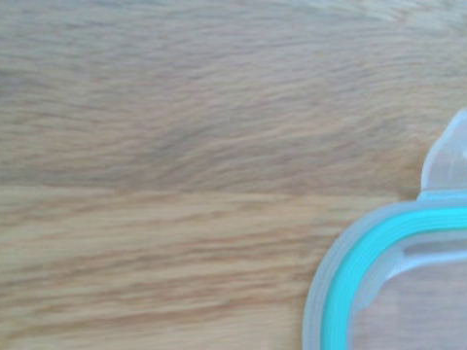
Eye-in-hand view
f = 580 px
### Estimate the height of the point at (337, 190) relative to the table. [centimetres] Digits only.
0.0

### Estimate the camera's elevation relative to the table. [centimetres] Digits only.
13.7

